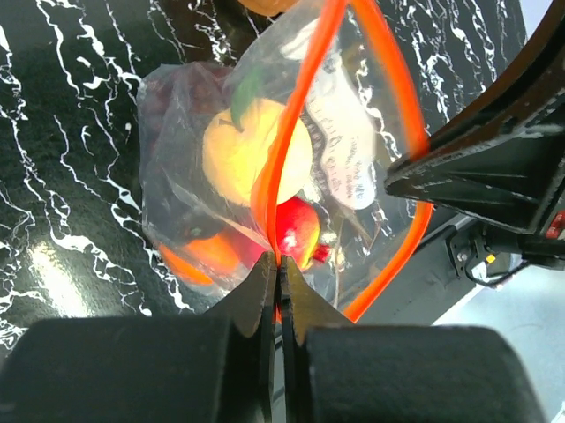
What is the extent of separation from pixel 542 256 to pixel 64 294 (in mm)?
586

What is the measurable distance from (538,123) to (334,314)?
0.417ft

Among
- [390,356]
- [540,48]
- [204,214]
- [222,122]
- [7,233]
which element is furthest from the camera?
[7,233]

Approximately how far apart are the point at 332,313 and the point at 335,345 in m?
0.054

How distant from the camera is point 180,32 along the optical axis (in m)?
0.354

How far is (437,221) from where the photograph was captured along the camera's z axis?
538 millimetres

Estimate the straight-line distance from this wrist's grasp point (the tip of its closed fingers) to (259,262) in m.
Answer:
0.021

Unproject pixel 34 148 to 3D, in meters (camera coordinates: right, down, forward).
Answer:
(-0.222, -0.059, 0.304)

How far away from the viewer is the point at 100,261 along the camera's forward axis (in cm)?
33.0

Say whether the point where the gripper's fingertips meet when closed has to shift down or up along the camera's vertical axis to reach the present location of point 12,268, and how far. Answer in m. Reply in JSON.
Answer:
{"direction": "down", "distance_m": 0.028}

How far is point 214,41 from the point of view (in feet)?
1.213

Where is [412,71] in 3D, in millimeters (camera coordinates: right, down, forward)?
(187, -208, 496)

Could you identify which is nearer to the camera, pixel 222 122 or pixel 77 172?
pixel 222 122

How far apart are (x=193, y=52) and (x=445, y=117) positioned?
385 millimetres

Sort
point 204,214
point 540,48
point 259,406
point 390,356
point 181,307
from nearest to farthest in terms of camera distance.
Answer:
point 390,356, point 259,406, point 540,48, point 204,214, point 181,307

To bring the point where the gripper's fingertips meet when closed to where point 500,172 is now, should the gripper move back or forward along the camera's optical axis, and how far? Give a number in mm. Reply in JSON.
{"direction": "forward", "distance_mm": 26}

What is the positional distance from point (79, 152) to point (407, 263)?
1.435 ft

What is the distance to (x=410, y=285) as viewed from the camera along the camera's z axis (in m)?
0.509

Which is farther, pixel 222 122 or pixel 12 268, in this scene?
pixel 12 268

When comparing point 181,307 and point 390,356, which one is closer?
point 390,356

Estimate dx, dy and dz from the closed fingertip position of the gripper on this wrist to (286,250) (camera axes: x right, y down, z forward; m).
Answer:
(0.004, 0.009, 0.123)

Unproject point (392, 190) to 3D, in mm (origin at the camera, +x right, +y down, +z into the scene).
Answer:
(66, -15, 210)

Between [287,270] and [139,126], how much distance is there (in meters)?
0.283

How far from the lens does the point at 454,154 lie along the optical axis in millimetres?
175

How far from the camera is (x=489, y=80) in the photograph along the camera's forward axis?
0.573 metres

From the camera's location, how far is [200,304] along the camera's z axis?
375 millimetres

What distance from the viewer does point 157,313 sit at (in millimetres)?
356
